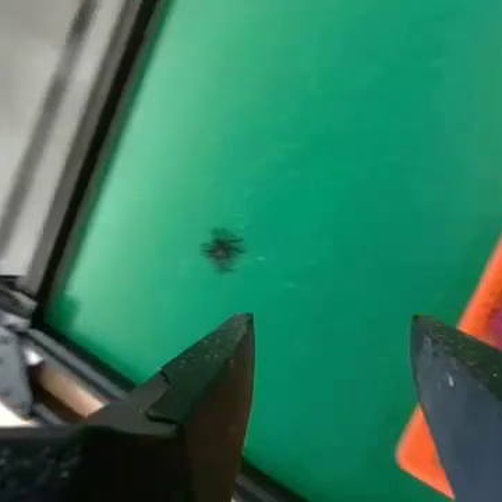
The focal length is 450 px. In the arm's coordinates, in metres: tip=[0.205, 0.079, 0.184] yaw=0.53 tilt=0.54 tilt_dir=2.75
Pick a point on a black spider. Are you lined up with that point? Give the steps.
Black spider: at (222, 250)
Where the gripper would land: (411, 306)
Error right in the image: about -0.137 m
Error up in the image: about 0.041 m
Image right, in the arm's axes = (cos(yaw), sin(yaw)) = (cos(0.53), sin(0.53)) = (0.863, 0.506)
Image up, in the arm's axes = (-sin(yaw), cos(yaw)) = (-0.506, 0.863)
Move = error right * image right + error up * image up = -0.137 * (0.863, 0.506) + 0.041 * (-0.506, 0.863) = (-0.139, -0.034) m
Target = tip + move = (0.205, 0.079) + (-0.139, -0.034) = (0.066, 0.045) m
Length of the move = sqrt((-0.139)^2 + (-0.034)^2) = 0.143 m
Lined up (within 0.02 m)? 0.143 >= 0.02, so no
